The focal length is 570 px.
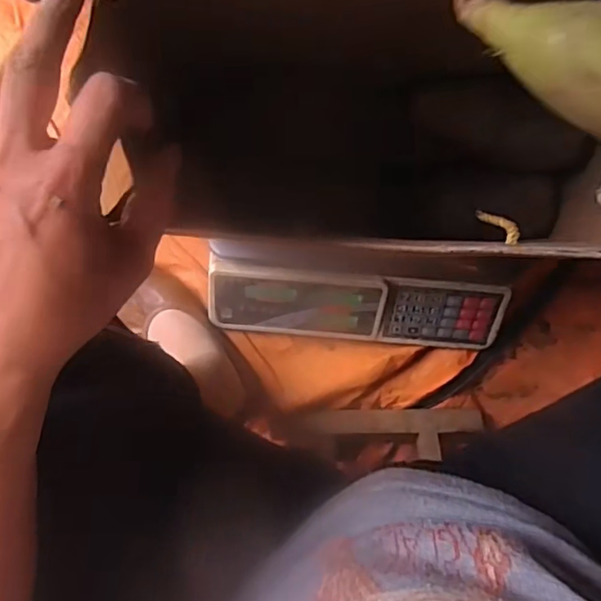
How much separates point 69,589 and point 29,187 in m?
0.387

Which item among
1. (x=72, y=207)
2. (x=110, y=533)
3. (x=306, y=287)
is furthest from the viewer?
(x=306, y=287)

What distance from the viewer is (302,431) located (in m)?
0.701

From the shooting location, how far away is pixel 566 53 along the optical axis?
0.645 feet

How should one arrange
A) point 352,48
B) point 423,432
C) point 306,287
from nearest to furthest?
point 352,48 → point 306,287 → point 423,432

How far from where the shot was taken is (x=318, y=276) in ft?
2.006

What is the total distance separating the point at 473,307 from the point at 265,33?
371mm

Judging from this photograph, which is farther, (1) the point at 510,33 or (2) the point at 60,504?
(2) the point at 60,504

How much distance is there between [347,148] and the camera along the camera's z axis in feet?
1.545

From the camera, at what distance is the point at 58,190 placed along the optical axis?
0.632 ft

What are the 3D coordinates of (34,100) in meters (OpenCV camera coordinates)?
(-0.100, -0.075, 0.198)

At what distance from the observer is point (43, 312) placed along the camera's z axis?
208 millimetres

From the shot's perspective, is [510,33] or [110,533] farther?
[110,533]

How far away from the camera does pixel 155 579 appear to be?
19.70 inches

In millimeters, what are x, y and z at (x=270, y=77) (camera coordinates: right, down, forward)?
(-25, -180, 440)

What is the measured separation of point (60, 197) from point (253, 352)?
507mm

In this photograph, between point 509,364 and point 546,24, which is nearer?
point 546,24

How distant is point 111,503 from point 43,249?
1.129ft

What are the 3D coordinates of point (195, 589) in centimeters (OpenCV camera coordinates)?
(-9.4, 24.8, 51.4)

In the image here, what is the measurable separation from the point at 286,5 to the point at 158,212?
263 millimetres

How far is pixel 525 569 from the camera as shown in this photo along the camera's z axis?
0.993ft

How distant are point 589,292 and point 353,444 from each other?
333mm

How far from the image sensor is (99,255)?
21.5cm
